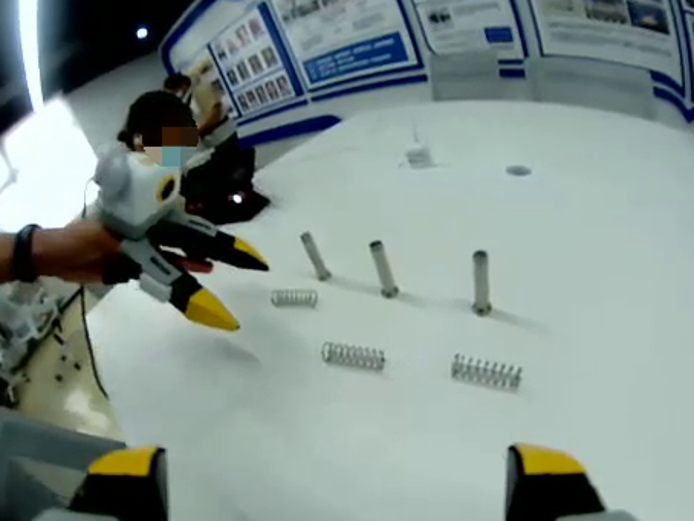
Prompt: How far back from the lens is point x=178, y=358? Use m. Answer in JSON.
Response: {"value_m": 0.326}

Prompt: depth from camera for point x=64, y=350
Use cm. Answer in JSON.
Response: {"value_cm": 207.4}

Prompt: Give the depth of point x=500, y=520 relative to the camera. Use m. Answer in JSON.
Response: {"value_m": 0.121}

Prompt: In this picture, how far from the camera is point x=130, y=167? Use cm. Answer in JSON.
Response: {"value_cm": 21.7}

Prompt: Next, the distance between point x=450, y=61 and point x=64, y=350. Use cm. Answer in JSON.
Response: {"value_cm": 387.2}

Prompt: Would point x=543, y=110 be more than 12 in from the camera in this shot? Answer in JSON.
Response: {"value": true}

